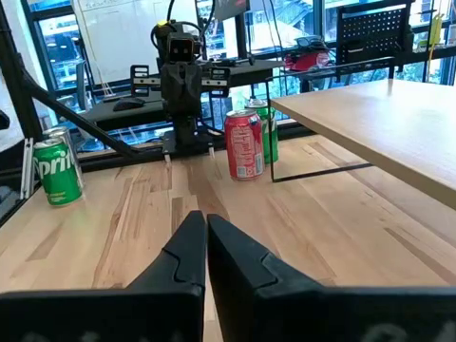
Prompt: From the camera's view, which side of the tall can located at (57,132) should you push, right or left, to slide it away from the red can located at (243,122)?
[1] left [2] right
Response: [2] right

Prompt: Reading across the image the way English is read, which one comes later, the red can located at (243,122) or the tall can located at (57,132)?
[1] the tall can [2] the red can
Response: [2] the red can

